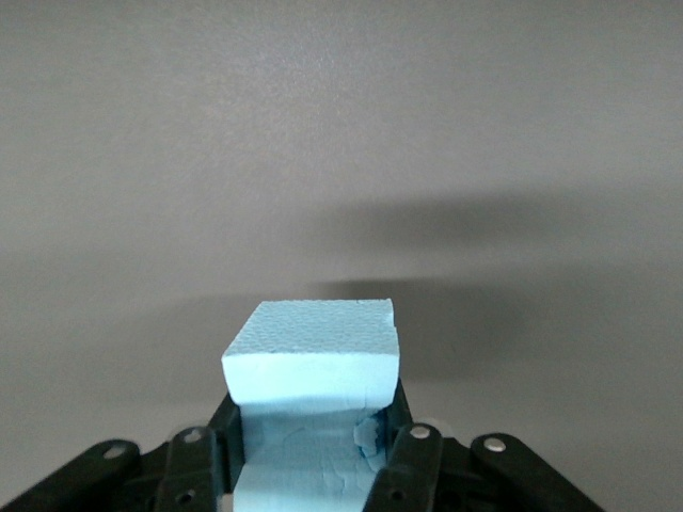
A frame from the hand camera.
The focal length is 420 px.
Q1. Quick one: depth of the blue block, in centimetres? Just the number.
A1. 12.7

